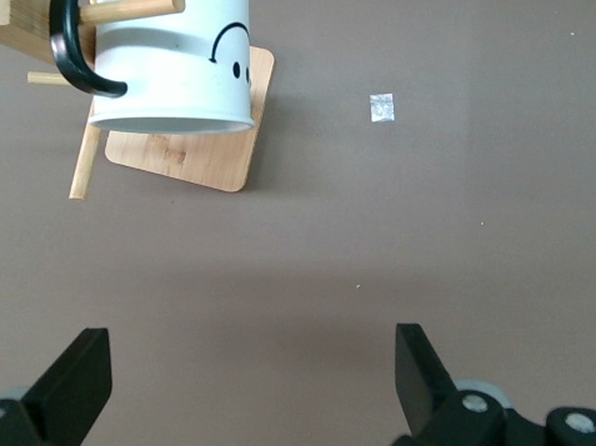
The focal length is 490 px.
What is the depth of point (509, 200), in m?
0.51
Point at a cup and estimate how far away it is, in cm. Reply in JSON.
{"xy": [170, 74], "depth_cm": 24.6}
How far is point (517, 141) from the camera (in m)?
0.51
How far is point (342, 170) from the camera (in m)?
0.52
